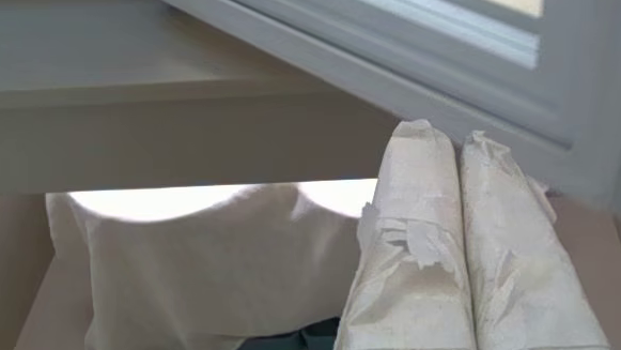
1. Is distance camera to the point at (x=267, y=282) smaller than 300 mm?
No
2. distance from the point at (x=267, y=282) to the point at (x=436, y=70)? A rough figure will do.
46 cm
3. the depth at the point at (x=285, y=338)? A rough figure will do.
84 cm
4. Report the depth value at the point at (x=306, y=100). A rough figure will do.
46 cm
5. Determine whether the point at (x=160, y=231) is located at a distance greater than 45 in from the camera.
No
